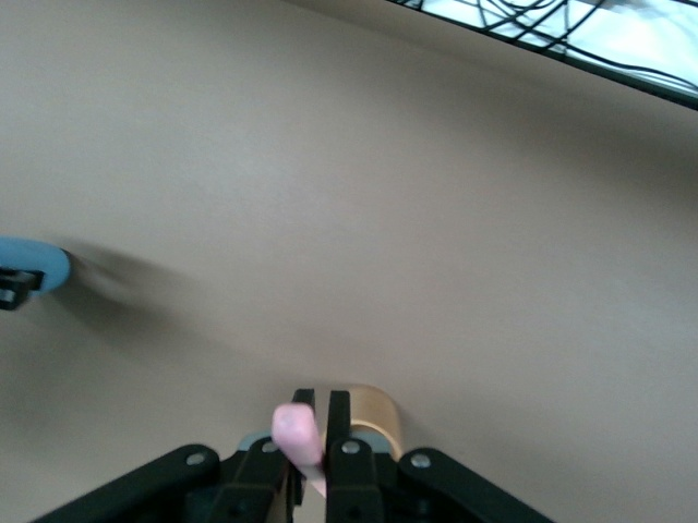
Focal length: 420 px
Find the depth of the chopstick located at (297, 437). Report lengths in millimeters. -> Approx. 115 mm
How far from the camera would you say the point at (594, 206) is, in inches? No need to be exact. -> Approx. 19 in
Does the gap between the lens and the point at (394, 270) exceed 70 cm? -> Nope
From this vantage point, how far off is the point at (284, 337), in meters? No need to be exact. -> Approx. 0.50 m
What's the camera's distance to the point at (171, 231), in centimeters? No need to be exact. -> Approx. 51 cm
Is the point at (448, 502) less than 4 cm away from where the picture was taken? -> Nope
